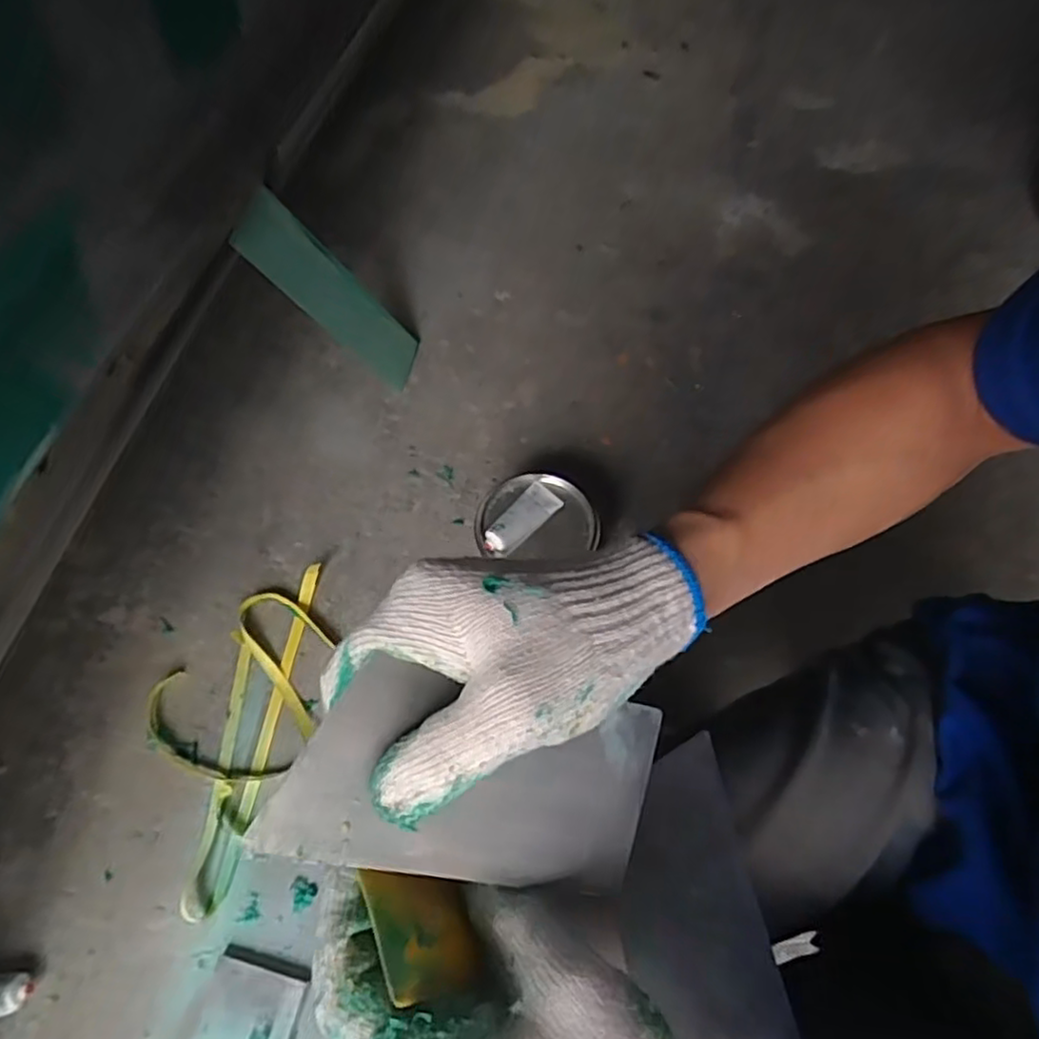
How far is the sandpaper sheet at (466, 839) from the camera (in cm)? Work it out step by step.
Opposite edges: (260, 797), (626, 868)
Actual span ≈ 13.4 cm
Span in pixels = √((626 − 260)² + (868 − 797)²) = 373 px
Focal length ≈ 690 px
Distance from the camera = focal length × actual span ÷ span in pixels = 690 × 13.4 ÷ 373 = 24.8 cm
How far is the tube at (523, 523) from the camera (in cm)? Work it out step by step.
Opposite edges: (488, 555), (552, 491)
Actual span ≈ 11.0 cm
Span in pixels = √((552 − 488)² + (555 − 491)²) = 91 px
Distance from the camera = focal length × actual span ÷ span in pixels = 690 × 11.0 ÷ 91 = 83.4 cm
